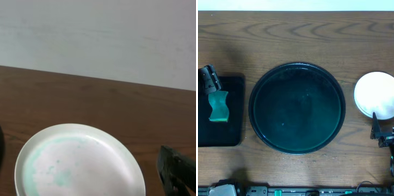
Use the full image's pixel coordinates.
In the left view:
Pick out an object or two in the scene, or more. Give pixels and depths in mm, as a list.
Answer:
- plate [79,160]: 290 mm

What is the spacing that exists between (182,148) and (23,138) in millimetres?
318

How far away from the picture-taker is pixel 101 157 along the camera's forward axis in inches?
11.93

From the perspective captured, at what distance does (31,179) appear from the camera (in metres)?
0.239

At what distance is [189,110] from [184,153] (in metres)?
0.195

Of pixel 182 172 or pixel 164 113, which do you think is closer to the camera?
pixel 182 172

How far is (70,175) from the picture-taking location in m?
0.265

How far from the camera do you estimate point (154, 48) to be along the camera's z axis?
1.918ft

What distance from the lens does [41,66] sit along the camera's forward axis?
1.941ft

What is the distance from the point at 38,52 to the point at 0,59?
0.144 metres

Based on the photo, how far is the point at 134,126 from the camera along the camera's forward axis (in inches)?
16.58

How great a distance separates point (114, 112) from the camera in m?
0.458

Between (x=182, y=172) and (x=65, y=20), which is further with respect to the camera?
(x=65, y=20)

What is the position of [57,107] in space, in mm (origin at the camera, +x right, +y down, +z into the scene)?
(-99, 23, 425)

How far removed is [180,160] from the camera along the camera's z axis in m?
0.082

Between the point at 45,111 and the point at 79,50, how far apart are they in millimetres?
260

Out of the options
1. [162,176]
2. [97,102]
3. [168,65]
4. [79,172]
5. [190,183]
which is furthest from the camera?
[168,65]

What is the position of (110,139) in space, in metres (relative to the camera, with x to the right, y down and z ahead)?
(0.021, 0.073, 0.321)
